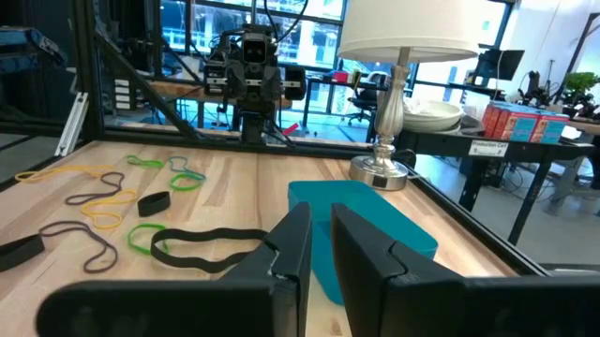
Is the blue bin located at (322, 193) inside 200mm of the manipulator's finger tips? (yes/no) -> no
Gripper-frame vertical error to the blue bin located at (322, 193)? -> down: 146mm
